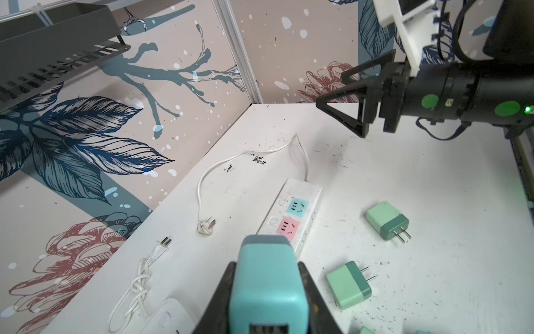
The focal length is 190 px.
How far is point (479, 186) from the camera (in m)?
0.309
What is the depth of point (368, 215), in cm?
31.5
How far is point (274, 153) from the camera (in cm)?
53.4
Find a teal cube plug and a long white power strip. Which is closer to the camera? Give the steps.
Teal cube plug: pixel (390, 223), depth ≈ 28.8 cm
Long white power strip: pixel (290, 218), depth ≈ 34.3 cm
Comparison: 28.8 < 34.3
Closer: teal cube plug
